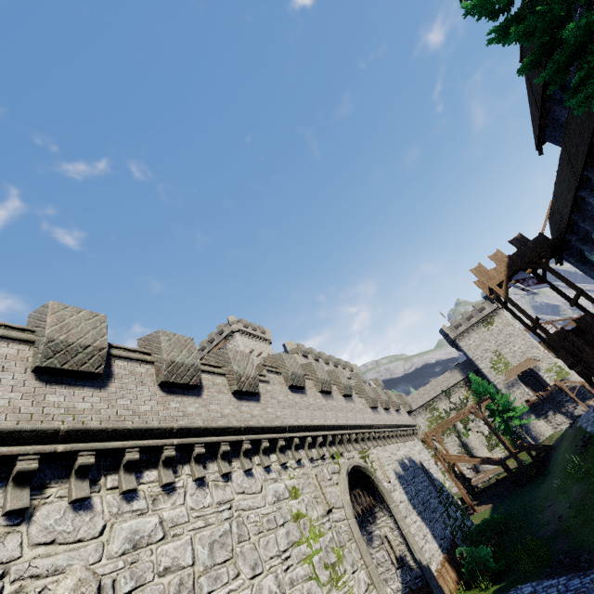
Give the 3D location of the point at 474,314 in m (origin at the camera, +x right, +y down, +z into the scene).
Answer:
(33.77, 3.26, 56.44)

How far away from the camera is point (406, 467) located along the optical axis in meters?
21.0

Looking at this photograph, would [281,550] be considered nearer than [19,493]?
No

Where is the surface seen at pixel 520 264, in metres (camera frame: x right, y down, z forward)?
(19.27, -2.84, 25.64)

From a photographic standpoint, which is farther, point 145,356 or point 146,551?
point 145,356

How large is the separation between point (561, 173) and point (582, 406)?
134ft

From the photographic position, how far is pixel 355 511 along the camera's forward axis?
14.0 meters

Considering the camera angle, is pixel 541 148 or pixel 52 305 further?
pixel 541 148

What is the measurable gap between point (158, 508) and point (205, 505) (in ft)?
4.55

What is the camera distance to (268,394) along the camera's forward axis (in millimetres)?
12898

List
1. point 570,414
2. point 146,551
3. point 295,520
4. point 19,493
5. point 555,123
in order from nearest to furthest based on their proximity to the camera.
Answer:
1. point 19,493
2. point 146,551
3. point 295,520
4. point 555,123
5. point 570,414

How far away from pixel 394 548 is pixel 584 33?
21.8 meters

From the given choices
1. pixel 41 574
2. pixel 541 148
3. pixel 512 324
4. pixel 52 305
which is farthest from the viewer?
pixel 512 324

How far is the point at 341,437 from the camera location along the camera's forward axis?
16.3 meters

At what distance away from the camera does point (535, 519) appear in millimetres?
17766

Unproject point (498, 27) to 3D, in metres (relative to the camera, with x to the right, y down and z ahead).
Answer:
(7.26, -9.70, 10.69)

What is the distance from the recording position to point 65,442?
6199 millimetres

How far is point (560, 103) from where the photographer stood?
20531mm

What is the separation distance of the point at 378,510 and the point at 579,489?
1045 centimetres

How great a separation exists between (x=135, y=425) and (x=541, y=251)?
3114 cm

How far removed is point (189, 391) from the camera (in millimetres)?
9578

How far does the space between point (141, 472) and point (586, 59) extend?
17.3 metres

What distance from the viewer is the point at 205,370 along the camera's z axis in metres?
10.7
